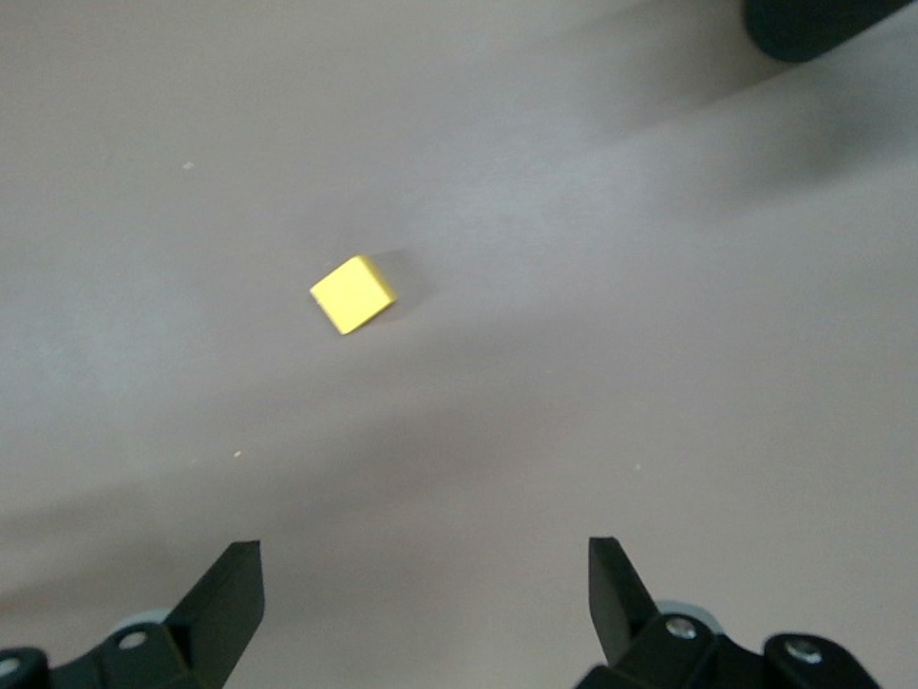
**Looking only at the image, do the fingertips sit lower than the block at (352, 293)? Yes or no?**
Yes

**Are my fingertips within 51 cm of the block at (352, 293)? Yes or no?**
Yes

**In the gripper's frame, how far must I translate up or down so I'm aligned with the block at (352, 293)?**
6.9 cm up

